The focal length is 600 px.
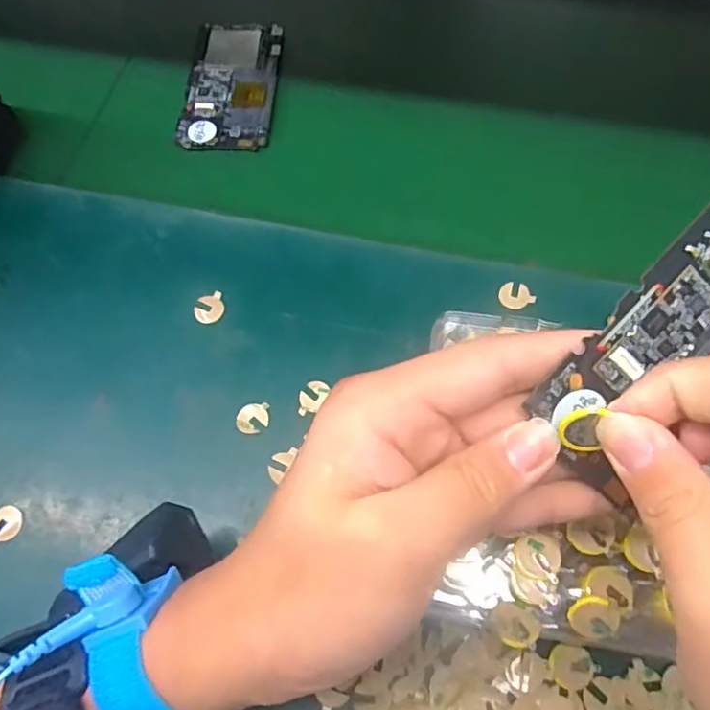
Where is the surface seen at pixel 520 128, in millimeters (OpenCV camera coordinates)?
(155, -211, 553)

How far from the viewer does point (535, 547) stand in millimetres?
255

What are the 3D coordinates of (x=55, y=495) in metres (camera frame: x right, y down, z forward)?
(-0.163, 0.077, 0.327)

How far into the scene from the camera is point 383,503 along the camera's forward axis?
0.17 m

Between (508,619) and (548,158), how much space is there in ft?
1.45

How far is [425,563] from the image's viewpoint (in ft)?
0.57

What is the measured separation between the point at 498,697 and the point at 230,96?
42.2cm

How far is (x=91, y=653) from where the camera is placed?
19.8 cm

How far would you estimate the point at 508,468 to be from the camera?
19.1cm

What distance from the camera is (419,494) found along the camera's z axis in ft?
0.58

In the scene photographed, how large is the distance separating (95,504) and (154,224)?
180 mm

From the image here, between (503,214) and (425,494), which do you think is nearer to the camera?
(425,494)

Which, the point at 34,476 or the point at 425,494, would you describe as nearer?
the point at 425,494

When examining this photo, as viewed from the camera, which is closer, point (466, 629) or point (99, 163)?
point (466, 629)

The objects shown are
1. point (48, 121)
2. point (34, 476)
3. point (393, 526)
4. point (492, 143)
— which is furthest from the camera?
point (492, 143)

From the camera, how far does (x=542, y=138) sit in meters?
0.56

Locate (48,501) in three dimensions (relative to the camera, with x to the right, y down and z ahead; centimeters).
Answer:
(-16.6, 7.9, 32.6)

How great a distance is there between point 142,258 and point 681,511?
1.082ft

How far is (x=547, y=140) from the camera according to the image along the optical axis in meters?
0.56

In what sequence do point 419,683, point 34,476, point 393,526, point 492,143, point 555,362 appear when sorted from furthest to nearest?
point 492,143
point 34,476
point 419,683
point 555,362
point 393,526

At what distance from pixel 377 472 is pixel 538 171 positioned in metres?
0.46

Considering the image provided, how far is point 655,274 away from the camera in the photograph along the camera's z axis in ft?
0.62

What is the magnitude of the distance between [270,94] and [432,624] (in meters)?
0.37
